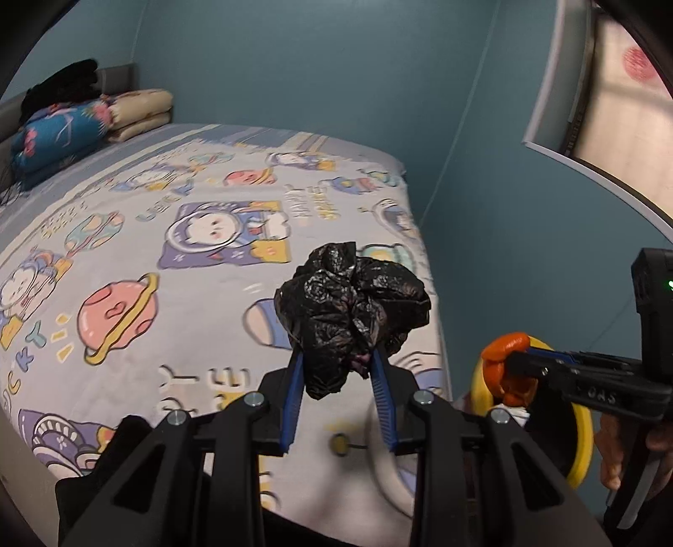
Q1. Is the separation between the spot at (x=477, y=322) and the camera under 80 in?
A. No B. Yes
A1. B.

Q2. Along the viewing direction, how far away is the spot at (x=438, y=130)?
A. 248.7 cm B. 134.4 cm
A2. B.

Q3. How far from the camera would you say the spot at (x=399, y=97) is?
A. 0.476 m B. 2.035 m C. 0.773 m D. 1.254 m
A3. D.

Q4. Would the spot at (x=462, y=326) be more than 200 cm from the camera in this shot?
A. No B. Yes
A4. A.

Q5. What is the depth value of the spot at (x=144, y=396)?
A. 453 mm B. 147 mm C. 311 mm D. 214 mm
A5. D.

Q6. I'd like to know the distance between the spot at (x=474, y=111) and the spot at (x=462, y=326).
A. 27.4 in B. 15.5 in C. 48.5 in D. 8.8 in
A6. C.

